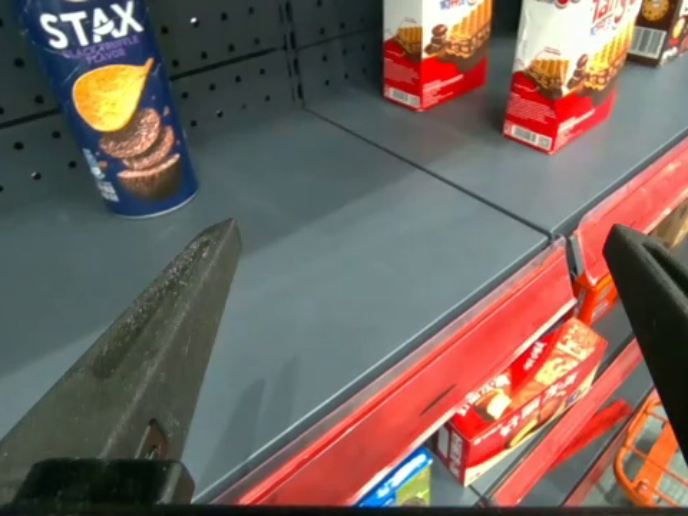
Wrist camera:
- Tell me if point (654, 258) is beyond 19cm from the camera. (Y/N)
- N
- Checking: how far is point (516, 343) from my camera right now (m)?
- ~0.282m
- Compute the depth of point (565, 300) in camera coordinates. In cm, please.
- ~30.2cm
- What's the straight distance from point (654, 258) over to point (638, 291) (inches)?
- ~0.3in
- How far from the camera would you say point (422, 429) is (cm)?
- ~25.2cm
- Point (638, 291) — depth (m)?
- ~0.101m
